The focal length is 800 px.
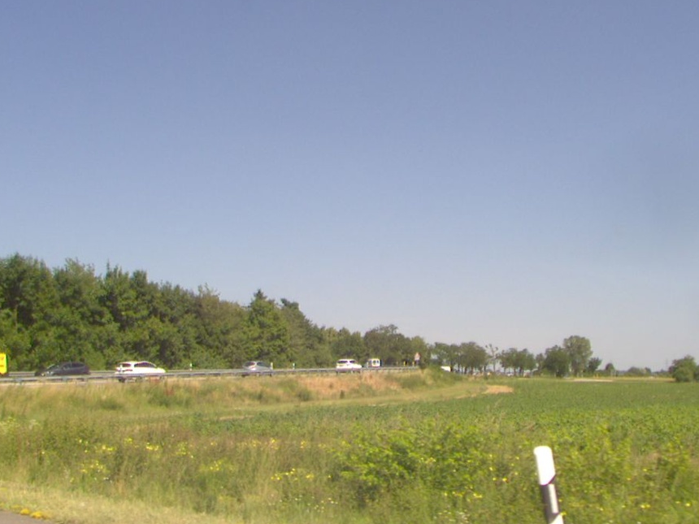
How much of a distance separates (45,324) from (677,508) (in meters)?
64.6

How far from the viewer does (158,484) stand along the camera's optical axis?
984cm

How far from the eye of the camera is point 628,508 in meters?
7.90

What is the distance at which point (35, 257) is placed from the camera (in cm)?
6864

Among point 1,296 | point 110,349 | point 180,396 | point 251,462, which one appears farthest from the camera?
point 110,349

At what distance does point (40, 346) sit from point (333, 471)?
58.1 meters

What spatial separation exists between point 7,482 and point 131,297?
214 feet

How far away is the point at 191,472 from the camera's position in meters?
10.9

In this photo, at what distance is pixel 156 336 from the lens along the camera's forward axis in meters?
75.6

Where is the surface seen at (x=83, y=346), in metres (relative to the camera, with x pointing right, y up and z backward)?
(-23.16, -7.08, -68.18)

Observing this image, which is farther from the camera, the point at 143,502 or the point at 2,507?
the point at 143,502

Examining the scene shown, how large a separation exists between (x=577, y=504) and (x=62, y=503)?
5.42 meters

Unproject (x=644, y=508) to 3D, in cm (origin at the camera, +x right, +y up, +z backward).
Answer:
(288, -232, -768)

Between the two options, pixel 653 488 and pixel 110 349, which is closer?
pixel 653 488

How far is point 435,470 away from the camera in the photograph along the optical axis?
966 centimetres

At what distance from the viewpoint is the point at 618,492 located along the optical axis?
334 inches

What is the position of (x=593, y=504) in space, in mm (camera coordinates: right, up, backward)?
(2361, -2263, -7621)

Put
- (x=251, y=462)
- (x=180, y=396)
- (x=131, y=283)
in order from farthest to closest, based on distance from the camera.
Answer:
1. (x=131, y=283)
2. (x=180, y=396)
3. (x=251, y=462)

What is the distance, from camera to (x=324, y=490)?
362 inches

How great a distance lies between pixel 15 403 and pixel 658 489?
119 feet

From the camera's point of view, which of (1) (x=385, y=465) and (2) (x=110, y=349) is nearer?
(1) (x=385, y=465)

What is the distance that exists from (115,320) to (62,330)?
8.98m

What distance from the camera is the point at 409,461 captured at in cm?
933
